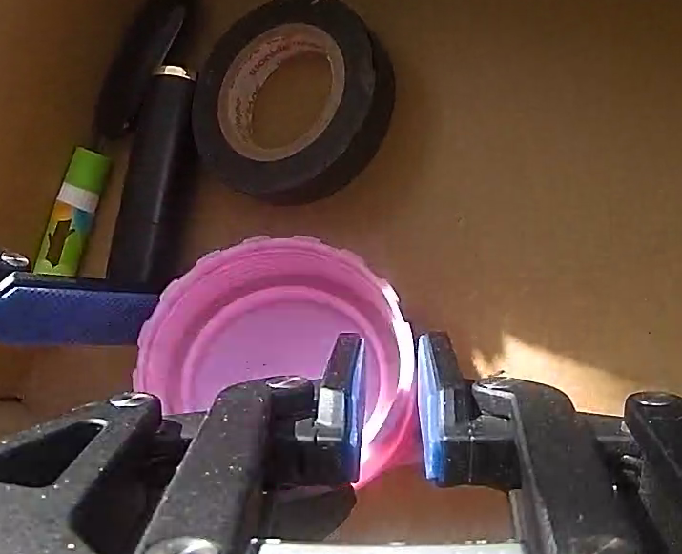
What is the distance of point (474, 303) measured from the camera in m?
0.180

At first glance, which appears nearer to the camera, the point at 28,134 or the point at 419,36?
the point at 419,36

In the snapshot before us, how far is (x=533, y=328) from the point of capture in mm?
173

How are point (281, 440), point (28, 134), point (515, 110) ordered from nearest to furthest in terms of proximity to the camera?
point (281, 440)
point (515, 110)
point (28, 134)

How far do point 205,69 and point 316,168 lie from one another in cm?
5.7

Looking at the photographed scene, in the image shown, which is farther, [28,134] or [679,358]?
[28,134]

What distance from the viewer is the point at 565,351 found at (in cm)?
16.9

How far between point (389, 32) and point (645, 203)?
0.089m

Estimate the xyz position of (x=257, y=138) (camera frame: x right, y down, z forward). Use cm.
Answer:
(-2.6, -4.2, 21.5)

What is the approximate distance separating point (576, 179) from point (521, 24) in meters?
0.047

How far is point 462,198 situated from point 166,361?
0.283 ft

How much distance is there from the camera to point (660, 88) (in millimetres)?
165

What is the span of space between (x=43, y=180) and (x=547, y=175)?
6.56 inches

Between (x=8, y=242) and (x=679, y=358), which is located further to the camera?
(x=8, y=242)

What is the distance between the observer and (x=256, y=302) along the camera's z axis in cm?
15.5

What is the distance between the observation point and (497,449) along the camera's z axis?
90mm

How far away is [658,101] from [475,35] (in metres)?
0.054

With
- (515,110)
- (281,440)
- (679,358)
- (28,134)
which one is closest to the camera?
(281,440)

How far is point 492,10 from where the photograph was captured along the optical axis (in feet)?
0.610

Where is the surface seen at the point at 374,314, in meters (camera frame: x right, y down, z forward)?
(0.006, 0.007, 0.140)

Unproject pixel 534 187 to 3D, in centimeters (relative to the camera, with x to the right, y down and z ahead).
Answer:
(4.9, -2.2, 17.7)

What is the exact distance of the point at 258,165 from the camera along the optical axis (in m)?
0.201

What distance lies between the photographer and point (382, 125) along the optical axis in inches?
7.63
